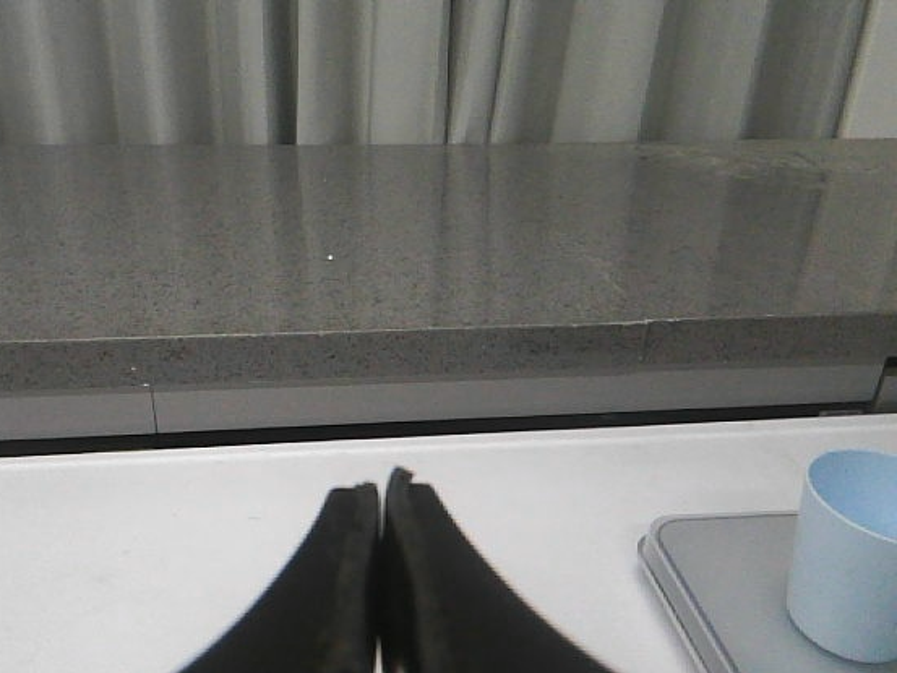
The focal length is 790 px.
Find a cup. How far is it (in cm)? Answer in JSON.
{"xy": [841, 599], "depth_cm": 38.1}
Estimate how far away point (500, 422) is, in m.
0.641
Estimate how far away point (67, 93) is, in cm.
108.7
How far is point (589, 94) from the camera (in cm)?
118.5
